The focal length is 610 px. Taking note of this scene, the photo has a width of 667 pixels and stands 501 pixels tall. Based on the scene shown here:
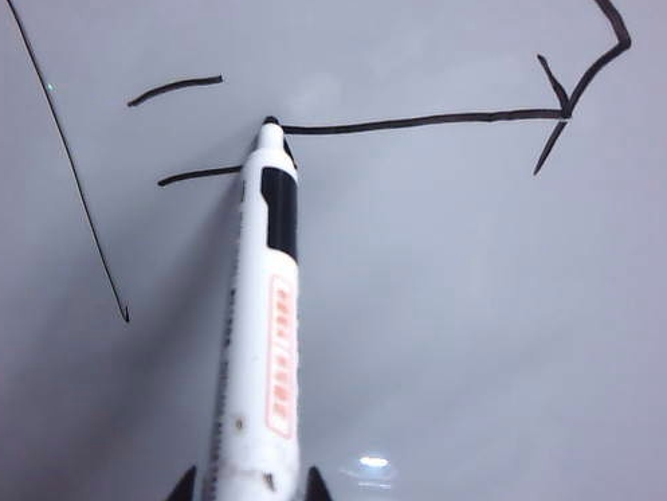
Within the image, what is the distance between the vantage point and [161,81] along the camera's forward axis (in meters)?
0.173

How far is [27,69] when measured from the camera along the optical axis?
18.0 centimetres

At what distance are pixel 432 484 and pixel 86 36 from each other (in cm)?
21.7

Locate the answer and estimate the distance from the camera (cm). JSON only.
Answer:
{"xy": [439, 121], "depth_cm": 16.4}

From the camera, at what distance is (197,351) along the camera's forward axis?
24.4cm

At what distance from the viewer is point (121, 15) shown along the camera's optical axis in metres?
0.164

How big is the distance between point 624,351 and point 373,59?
0.123 m

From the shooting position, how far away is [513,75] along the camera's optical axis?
0.153m

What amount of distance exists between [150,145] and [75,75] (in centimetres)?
2.9

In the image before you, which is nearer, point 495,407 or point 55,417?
point 495,407

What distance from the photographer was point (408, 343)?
217mm

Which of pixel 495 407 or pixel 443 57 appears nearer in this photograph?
pixel 443 57

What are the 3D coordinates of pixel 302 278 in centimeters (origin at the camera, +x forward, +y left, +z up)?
(20.9, 1.1, -1.0)

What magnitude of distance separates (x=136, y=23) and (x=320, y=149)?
6.1 cm

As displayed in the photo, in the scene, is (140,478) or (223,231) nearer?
(223,231)

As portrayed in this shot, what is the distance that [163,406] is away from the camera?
272mm

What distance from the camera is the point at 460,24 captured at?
0.148 metres

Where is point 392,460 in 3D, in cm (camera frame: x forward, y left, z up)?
(26.0, -2.5, -8.8)
